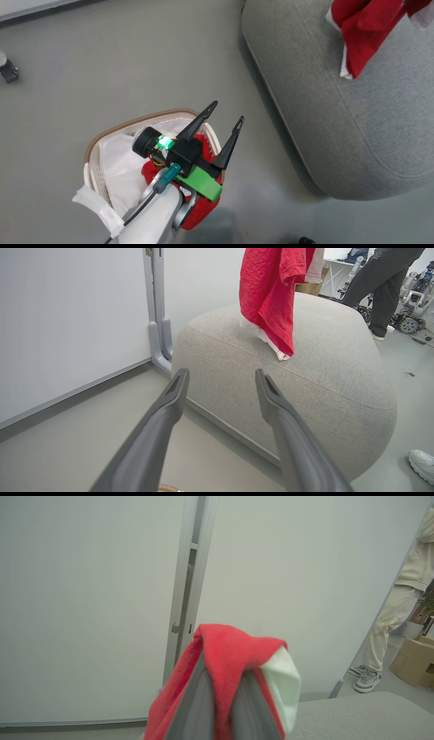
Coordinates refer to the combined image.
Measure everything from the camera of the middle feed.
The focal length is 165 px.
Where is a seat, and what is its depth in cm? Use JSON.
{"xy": [322, 376], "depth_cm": 32.3}
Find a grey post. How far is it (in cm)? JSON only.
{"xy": [159, 315], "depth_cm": 68.2}
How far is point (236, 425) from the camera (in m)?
0.438
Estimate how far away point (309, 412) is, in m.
0.319
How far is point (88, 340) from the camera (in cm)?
49.5
